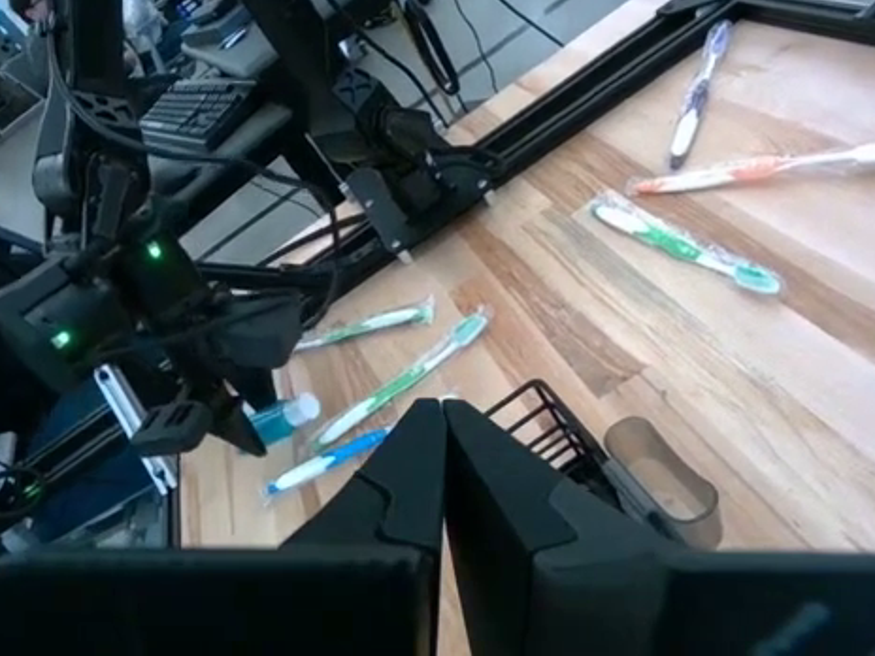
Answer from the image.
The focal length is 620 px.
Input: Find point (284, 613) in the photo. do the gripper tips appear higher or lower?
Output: The gripper tips are higher in the photo.
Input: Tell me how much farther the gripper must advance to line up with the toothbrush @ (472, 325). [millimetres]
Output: Estimated 393 mm.
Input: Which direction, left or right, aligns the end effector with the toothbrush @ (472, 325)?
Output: Right, as far as I can tell.
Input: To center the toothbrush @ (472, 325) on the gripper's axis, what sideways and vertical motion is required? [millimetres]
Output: It's 64 mm right and 133 mm down in the gripper's frame.
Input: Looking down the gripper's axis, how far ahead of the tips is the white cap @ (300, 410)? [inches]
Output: I'd say 15.2 in.
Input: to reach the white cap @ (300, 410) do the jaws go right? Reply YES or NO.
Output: NO
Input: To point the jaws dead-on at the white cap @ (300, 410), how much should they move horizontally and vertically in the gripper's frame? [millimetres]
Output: In gripper coordinates, pointing the fingers straight at the white cap @ (300, 410) calls for a shift of 85 mm left and 212 mm down.
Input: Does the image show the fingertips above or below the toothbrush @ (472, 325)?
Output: The fingertips appear below the toothbrush @ (472, 325) in the image.
